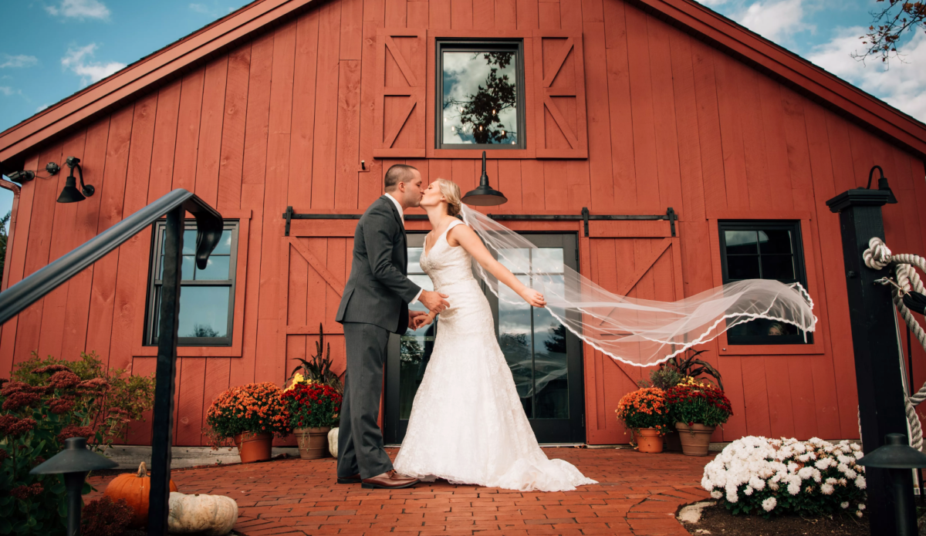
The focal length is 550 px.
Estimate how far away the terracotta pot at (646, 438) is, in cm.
553.1
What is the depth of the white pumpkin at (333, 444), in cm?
534.0
